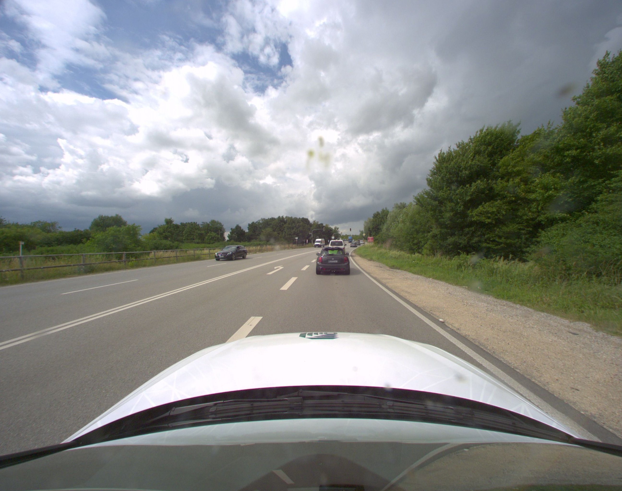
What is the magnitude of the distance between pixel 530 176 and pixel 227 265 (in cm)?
1984

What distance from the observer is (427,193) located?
1817cm

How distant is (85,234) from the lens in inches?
1453

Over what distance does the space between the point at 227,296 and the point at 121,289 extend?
4.68 metres

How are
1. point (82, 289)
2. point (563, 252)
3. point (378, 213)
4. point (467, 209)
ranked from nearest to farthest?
point (563, 252)
point (82, 289)
point (467, 209)
point (378, 213)

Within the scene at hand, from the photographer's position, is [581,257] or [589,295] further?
[581,257]

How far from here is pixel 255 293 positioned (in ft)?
24.1

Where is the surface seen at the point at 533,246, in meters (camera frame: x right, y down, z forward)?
(11.88, 0.13, 12.69)

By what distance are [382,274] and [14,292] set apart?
572 inches

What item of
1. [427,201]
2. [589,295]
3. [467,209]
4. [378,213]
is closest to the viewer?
[589,295]

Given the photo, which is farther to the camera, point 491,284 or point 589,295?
point 491,284

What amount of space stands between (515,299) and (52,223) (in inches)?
2993

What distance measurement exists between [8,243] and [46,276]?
38146mm

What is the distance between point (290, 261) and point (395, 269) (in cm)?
905

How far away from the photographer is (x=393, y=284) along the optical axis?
30.0ft

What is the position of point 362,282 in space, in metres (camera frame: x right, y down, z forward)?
(1.90, 1.52, 9.29)

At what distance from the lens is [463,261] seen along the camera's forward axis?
12047mm

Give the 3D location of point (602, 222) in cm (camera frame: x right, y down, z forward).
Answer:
(1066, -80, 865)

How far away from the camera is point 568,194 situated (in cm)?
1164

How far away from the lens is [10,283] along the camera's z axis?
10028mm

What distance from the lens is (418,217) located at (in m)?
25.9

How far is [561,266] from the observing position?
25.4 ft

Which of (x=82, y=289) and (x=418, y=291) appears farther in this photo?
(x=82, y=289)
